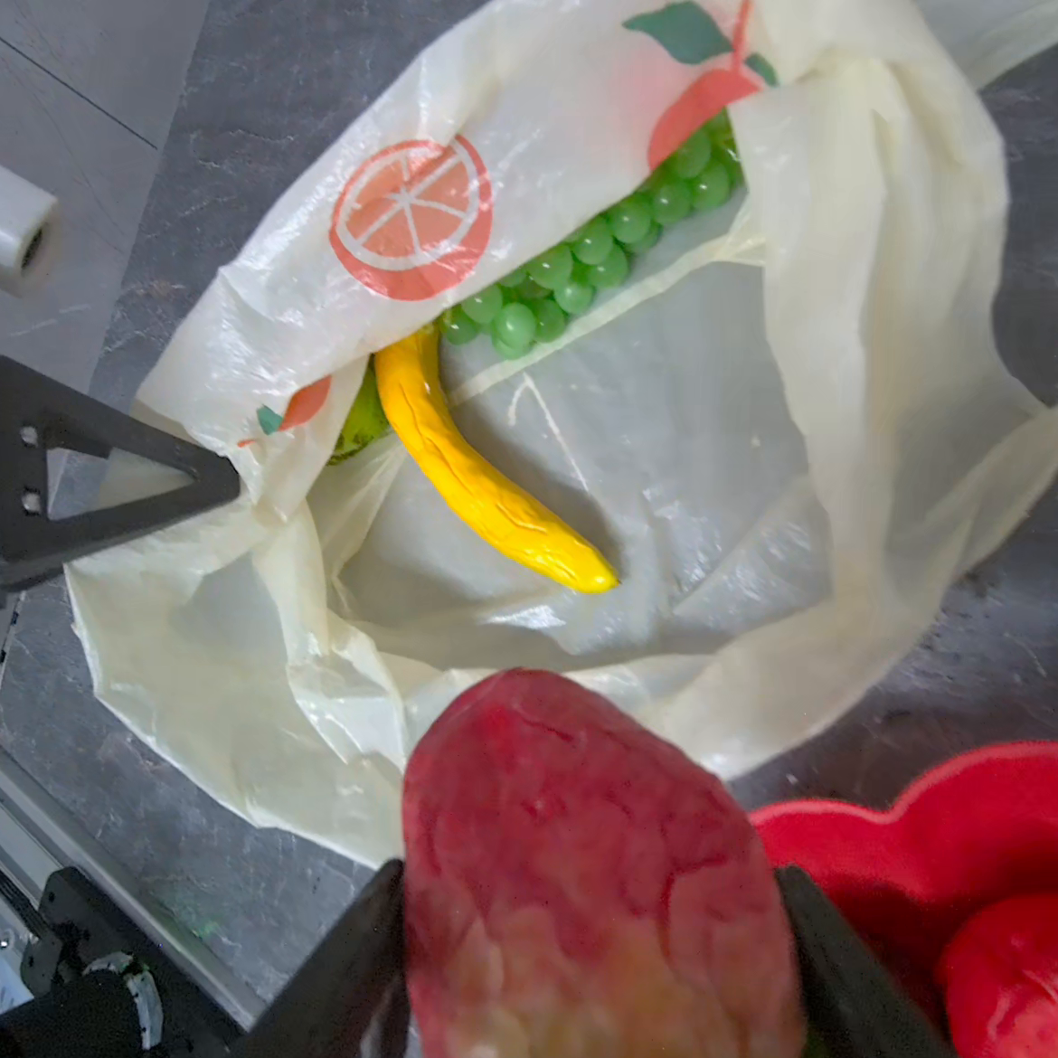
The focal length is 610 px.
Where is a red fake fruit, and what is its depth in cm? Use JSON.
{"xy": [601, 962], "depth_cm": 6.8}
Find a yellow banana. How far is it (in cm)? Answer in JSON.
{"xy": [499, 510], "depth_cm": 26.2}
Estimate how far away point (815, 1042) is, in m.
0.08
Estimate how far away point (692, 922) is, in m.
0.07
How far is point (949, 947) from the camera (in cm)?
19.0
